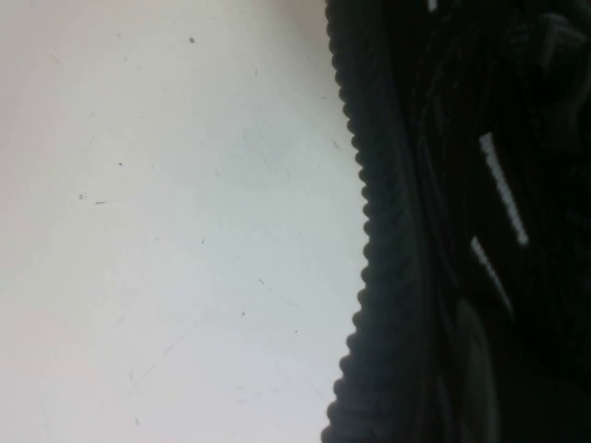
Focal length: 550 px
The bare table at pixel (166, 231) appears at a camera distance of 36 centimetres.
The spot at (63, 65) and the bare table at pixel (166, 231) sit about 12 centimetres from each other.
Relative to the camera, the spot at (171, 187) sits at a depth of 36 centimetres.
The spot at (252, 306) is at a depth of 36 centimetres.
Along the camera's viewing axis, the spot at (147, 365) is 34 centimetres out.
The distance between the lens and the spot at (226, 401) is 35 centimetres.
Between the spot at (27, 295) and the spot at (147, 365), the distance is 8 centimetres.
